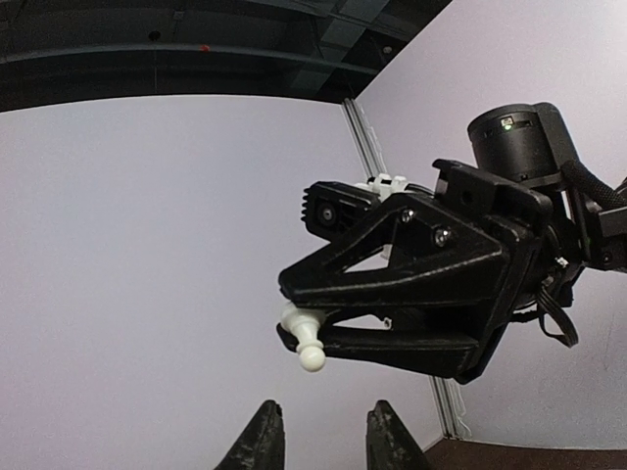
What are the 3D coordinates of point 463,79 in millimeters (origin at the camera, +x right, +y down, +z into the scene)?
(294, -343, 585)

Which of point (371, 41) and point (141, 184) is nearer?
point (141, 184)

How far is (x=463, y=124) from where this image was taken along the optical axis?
24.09 inches

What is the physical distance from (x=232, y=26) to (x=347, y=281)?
2604 mm

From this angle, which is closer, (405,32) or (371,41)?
(405,32)

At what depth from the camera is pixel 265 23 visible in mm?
2092

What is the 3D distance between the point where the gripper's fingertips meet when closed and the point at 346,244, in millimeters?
63

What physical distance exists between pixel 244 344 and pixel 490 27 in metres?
0.78

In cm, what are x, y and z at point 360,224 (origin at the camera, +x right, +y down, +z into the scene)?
(1.6, -0.8, 13.6)

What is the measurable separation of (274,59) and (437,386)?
95.47 inches

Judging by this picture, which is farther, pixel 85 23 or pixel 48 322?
pixel 85 23

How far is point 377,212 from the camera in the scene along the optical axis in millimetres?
140

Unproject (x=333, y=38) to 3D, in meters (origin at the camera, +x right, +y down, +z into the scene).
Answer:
(0.082, -1.513, 2.101)

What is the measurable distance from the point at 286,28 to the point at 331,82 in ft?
2.05

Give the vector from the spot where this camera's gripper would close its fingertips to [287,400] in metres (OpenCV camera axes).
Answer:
(-0.067, 0.243, 0.484)

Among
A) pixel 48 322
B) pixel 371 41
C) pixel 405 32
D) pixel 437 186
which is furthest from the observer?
pixel 371 41

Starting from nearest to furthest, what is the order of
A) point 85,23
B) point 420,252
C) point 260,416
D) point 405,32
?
point 260,416, point 420,252, point 85,23, point 405,32

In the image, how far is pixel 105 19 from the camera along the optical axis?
154.0cm

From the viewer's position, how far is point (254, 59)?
87.07 inches

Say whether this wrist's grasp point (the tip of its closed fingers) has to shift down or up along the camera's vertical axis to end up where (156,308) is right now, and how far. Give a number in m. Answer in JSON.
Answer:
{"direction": "down", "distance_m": 0.060}

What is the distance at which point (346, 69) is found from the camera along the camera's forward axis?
2.37 meters

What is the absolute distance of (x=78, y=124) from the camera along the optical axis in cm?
53.7

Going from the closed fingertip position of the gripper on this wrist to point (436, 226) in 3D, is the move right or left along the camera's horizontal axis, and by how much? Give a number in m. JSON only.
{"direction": "right", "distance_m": 0.045}

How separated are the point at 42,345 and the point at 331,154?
0.77 m

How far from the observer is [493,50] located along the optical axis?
509mm

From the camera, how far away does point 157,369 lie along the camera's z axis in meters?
0.49

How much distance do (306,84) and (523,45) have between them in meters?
2.25
